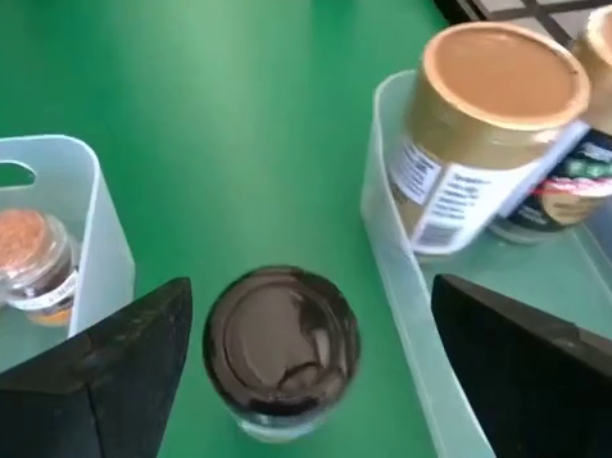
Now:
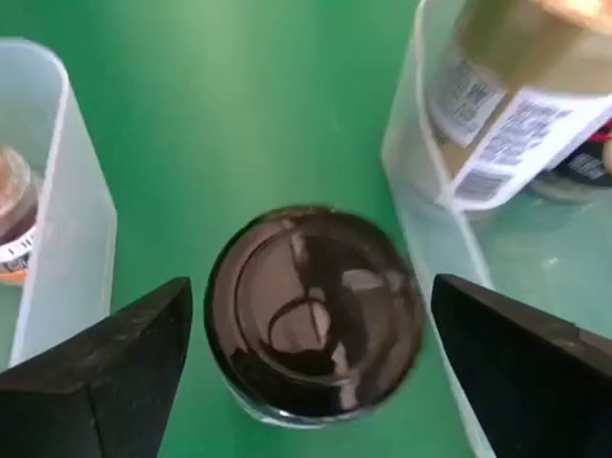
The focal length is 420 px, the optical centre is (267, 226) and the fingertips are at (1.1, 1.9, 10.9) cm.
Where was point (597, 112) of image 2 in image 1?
[518, 179]
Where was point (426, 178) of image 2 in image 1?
[392, 229]
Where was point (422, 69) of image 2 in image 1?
[382, 145]
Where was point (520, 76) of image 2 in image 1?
[449, 155]
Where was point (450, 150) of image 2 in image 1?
[410, 207]
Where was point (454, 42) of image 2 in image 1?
[403, 127]
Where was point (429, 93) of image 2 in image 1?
[388, 162]
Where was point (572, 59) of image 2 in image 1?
[485, 145]
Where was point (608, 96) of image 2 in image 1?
[518, 169]
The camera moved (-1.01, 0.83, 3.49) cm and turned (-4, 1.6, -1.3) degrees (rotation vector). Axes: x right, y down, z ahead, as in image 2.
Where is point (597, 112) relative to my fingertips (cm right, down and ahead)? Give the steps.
Same point in image 1: (518, 179)
Lens distortion: small
Without the rotation = (518, 179) rotated by (4, -1.6, 1.3) degrees = (506, 156)
Disparity in x = 506 - 597 = -91 px
Pixels from centre = 506 - 267 = 239 px
Depth = (focal length × move right - pixels from centre × move ahead) / disparity = (420 × (-1.01) - 239 × 3.49) / (-91) = (-424.2 - 834.11) / (-91) = -1258.31 / (-91) = 13.8 cm
Right of the camera ≈ 11.0 cm
Down from the camera ≈ -3.8 cm
Offset = (right, down, depth) - fingertips = (11.0, -3.8, 13.8) - (1.1, 1.9, 10.9) = (9.9, -5.7, 2.9) cm
Would the fingertips close on that exact spot? no
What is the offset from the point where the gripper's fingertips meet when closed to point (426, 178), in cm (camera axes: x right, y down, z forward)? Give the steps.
Same point in image 1: (392, 229)
Lens distortion: small
Without the rotation = (392, 229) rotated by (4, -1.6, 1.3) degrees = (380, 202)
Disparity in x = 380 - 426 = -46 px
Pixels from centre = 380 - 267 = 113 px
Depth = (focal length × move right - pixels from centre × move ahead) / disparity = (420 × (-1.01) - 113 × 3.49) / (-46) = (-424.2 - 394.37) / (-46) = -818.57 / (-46) = 17.8 cm
Right of the camera = (x - centre x) × depth / focal length = (426 - 267) × 17.8 / 420 = 6.7 cm
Down from the camera = (y - centre y) × depth / focal length = (178 - 226) × 17.8 / 420 = -2.0 cm
Offset = (right, down, depth) - fingertips = (6.7, -2.0, 17.8) - (1.1, 1.9, 10.9) = (5.6, -3.9, 6.9) cm
Would the fingertips close on that exact spot? no
